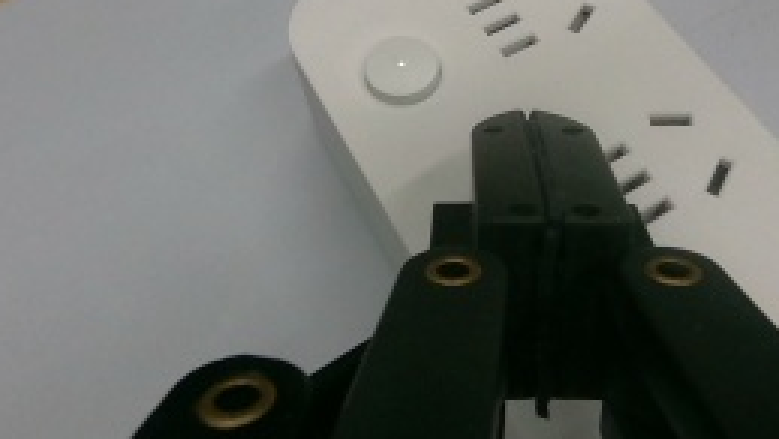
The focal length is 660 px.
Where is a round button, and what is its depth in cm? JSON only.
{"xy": [401, 70], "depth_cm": 12.4}
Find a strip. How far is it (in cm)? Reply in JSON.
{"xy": [747, 202], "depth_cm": 11.3}
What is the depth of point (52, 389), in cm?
13.1
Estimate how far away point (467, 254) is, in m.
0.077
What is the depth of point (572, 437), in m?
0.086
